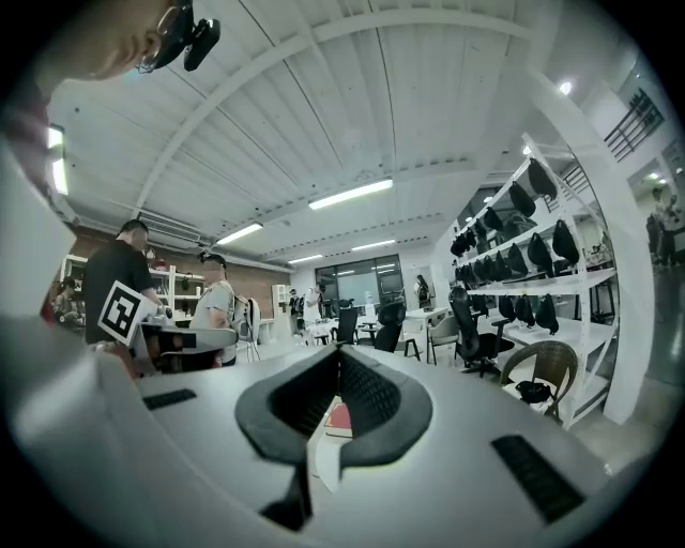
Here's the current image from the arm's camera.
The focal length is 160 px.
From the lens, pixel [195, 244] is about 297 cm away.
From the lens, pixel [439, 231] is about 421 cm away.
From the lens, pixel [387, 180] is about 183 cm away.
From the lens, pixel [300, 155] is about 173 cm away.
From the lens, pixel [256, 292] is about 468 cm away.
